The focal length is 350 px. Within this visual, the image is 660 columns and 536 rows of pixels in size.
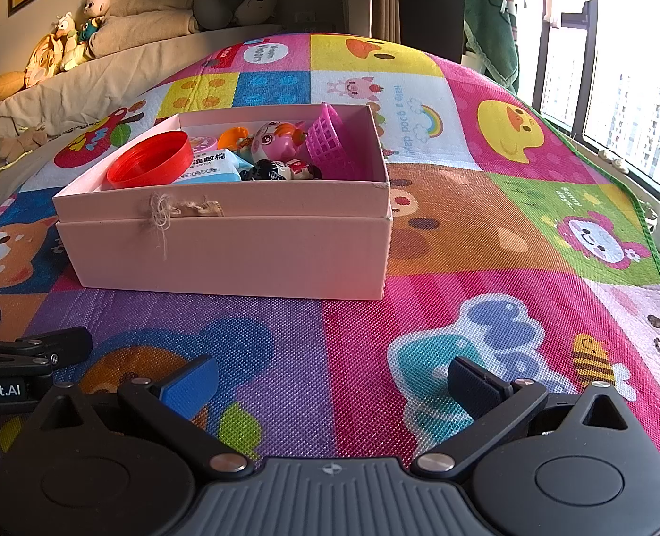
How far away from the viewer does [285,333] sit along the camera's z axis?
0.565 ft

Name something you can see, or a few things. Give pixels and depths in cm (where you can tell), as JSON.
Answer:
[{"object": "blue tissue pack", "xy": [211, 170], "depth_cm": 21.5}, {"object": "red round lid", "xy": [152, 159]}, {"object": "play mat", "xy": [469, 297], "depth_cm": 19.2}, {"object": "pink mesh basket", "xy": [327, 141]}, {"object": "pink cardboard box", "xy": [232, 250], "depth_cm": 17.2}]

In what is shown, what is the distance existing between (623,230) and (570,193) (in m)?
0.085

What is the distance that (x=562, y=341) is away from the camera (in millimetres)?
162

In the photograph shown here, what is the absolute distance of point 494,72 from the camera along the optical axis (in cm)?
115.6

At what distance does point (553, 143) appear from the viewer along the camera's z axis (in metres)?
0.427

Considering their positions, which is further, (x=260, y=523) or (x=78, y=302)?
(x=78, y=302)

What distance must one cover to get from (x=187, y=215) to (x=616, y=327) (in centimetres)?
27.2

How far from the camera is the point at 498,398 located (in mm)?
86

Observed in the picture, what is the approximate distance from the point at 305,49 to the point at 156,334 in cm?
48.5

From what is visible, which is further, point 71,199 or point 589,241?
point 589,241

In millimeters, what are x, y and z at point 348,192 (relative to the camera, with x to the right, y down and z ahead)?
(8, -33, 154)

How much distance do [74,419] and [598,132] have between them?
2.810 meters

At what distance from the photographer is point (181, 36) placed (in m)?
0.959

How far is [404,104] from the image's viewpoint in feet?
1.378

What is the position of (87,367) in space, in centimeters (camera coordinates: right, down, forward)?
(-12.7, 5.1, 14.7)

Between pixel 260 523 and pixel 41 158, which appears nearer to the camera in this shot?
pixel 260 523

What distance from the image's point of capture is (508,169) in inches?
15.20
